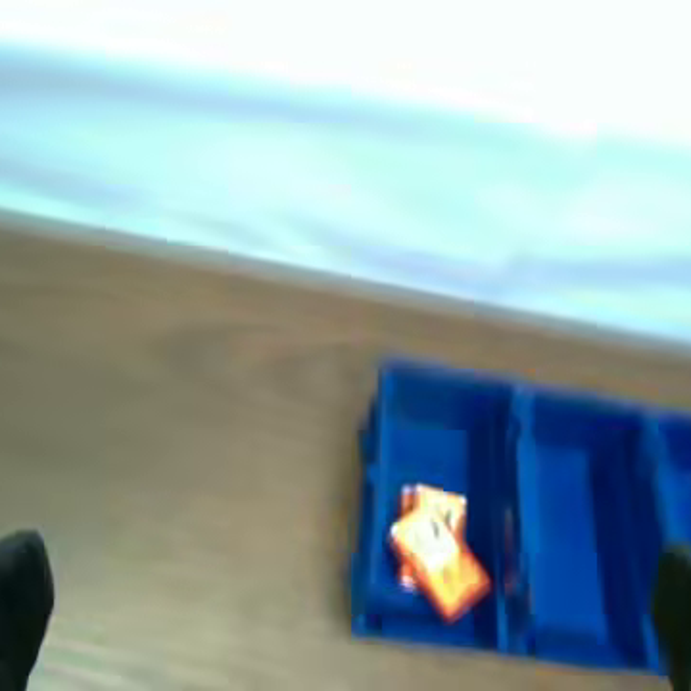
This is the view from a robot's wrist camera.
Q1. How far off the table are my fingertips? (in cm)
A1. 32.0 cm.

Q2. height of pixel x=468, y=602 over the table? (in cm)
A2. 3.8 cm.

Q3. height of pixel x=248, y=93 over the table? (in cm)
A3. 17.0 cm.

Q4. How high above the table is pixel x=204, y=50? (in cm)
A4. 19.0 cm.

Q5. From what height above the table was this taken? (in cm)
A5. 41.9 cm.

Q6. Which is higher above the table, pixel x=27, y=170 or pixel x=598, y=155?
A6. Pixel x=598, y=155.

